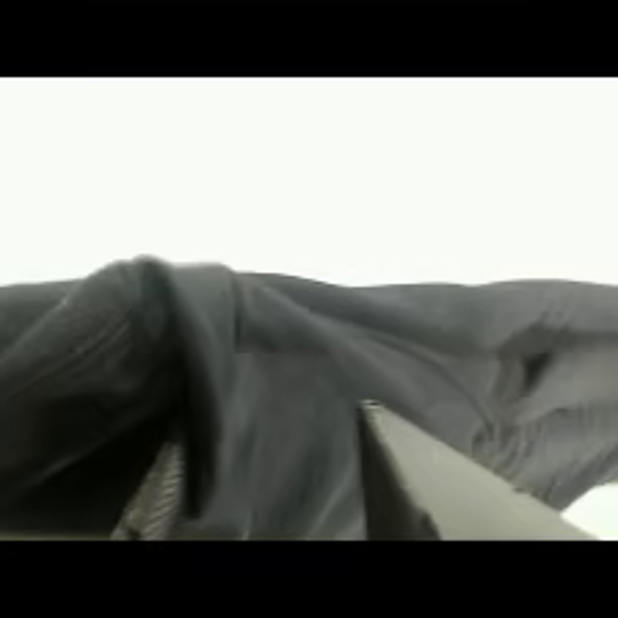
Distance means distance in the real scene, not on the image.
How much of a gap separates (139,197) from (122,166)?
0.035 feet

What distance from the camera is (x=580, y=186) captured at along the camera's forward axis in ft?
1.05

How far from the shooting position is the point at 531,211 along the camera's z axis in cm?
30.2

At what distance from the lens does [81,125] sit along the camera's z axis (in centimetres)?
15.6

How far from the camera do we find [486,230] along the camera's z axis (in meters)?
0.28

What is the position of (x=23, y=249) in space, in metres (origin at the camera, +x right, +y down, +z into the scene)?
(-0.065, -0.017, 0.162)

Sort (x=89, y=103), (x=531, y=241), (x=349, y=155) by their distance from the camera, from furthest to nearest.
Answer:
(x=531, y=241), (x=349, y=155), (x=89, y=103)

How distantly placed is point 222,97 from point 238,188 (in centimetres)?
2.6

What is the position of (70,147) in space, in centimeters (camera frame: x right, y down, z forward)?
(-5.1, -4.1, 15.6)

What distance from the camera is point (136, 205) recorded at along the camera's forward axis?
17.6cm

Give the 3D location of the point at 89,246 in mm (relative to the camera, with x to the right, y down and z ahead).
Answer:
(-52, -19, 173)

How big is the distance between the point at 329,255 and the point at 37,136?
0.11 meters

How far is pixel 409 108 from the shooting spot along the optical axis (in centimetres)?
22.6

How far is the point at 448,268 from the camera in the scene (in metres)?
0.28

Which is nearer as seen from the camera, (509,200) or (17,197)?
(17,197)

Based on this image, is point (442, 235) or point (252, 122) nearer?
point (252, 122)

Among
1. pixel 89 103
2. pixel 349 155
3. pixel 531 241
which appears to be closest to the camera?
pixel 89 103

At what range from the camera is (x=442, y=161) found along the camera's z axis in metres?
0.25

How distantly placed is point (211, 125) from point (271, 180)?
2.8 cm

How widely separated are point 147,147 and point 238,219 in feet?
0.13

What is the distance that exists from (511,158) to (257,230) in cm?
13.1

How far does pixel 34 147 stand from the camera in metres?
0.15
